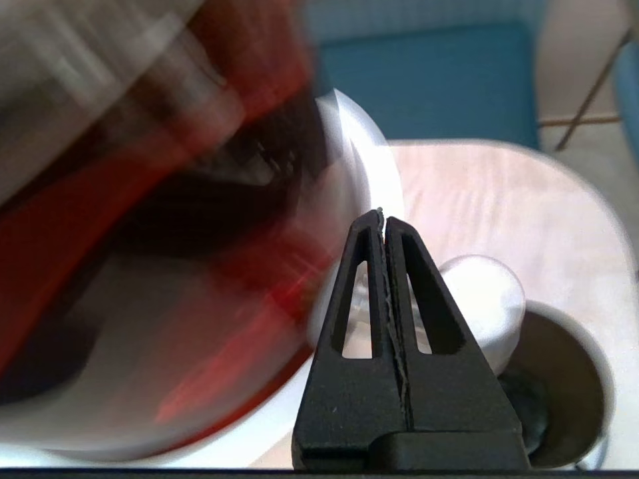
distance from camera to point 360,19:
107.1 cm.
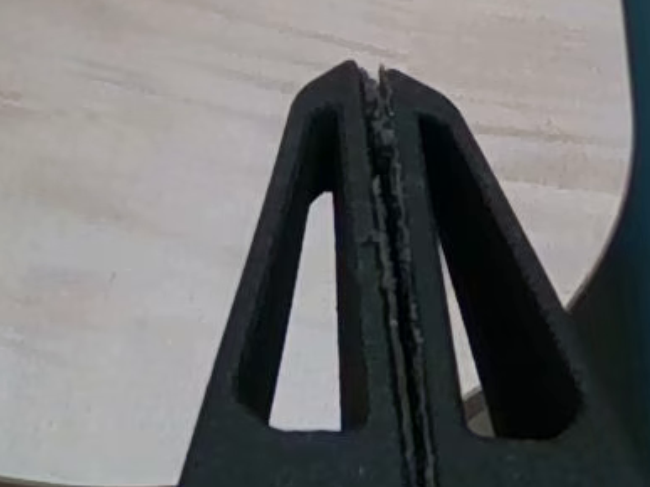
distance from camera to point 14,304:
26.3 cm.
